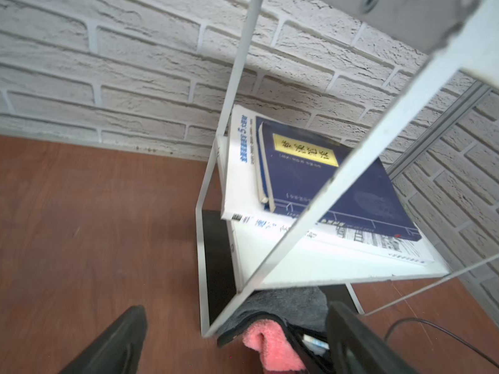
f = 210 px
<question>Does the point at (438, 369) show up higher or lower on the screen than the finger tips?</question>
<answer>lower</answer>
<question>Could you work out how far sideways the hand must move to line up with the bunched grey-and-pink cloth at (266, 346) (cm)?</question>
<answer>right by 3.2</answer>
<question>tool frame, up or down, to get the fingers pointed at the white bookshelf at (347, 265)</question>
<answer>down</answer>
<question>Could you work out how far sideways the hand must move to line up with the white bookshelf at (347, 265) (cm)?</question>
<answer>right by 11.2</answer>
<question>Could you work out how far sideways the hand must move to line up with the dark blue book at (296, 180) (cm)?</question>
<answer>right by 6.3</answer>
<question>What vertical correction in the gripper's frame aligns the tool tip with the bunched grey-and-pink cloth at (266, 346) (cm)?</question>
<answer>down by 16.5</answer>
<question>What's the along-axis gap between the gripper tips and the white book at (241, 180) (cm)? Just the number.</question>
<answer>14.4</answer>
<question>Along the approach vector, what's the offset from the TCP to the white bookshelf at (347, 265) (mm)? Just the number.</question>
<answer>97</answer>
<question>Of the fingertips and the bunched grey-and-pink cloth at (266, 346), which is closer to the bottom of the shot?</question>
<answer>the bunched grey-and-pink cloth at (266, 346)</answer>
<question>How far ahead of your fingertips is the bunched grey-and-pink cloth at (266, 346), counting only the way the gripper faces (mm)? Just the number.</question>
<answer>74</answer>
